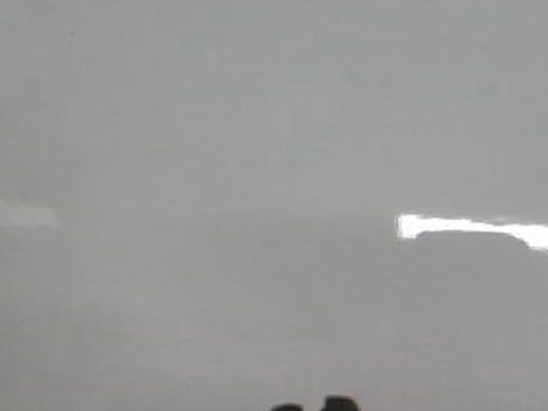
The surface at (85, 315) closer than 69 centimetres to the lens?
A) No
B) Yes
B)
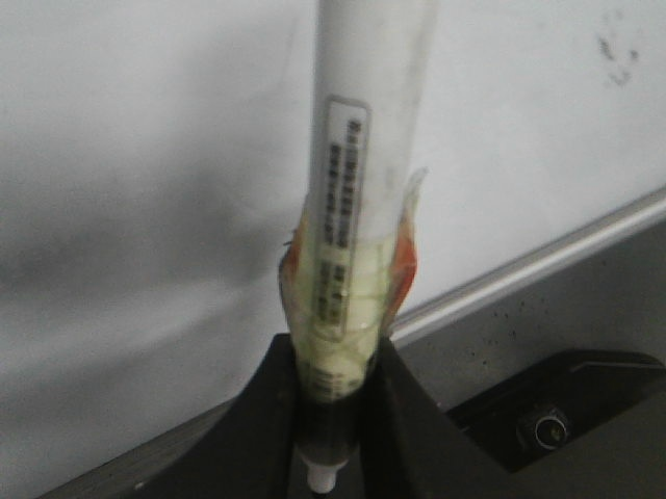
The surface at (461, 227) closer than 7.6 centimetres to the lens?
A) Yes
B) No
B)
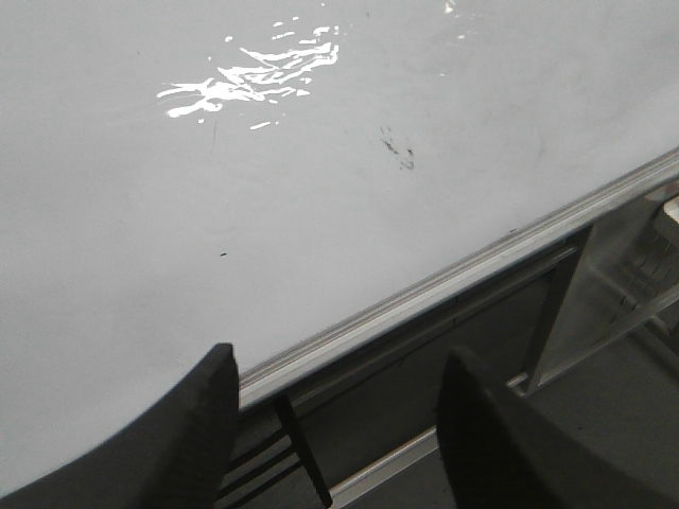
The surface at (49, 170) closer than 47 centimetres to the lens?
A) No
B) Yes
B)
